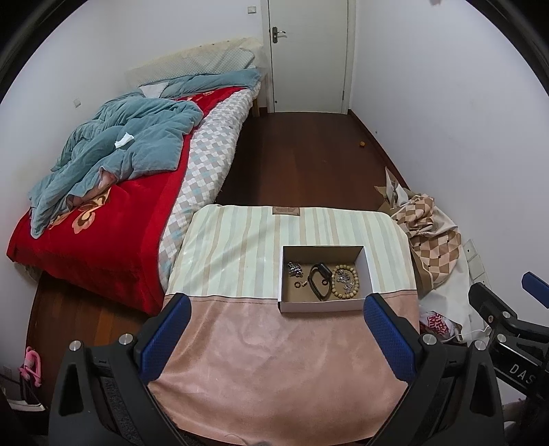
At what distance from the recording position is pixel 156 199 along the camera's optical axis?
55.1cm

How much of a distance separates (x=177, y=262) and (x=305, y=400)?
42.8 cm

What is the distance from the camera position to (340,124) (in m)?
1.95

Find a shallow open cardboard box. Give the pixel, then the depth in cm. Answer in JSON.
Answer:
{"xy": [359, 271], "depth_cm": 43.6}

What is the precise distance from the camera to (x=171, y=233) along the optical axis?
19.98 inches

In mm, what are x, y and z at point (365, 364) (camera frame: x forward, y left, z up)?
(330, -178, -262)

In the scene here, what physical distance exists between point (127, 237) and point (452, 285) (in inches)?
47.20

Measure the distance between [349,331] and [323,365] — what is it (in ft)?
0.29

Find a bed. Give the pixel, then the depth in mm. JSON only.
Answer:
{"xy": [113, 220], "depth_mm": 506}

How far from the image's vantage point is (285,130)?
183.7cm

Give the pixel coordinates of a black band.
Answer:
(314, 280)

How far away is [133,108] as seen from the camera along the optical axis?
0.78 m

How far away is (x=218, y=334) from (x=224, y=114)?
42.39 inches

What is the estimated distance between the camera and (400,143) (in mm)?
1209

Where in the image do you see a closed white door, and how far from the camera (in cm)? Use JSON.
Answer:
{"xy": [309, 55], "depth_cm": 157.3}

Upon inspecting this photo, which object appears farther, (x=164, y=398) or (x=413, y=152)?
(x=413, y=152)

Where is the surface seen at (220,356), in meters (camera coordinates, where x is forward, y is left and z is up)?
(0.353, 0.110, -0.243)

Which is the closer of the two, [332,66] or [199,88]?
[199,88]

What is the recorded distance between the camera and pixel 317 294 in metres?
0.42

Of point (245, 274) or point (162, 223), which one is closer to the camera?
point (245, 274)

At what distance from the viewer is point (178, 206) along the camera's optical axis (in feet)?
1.86
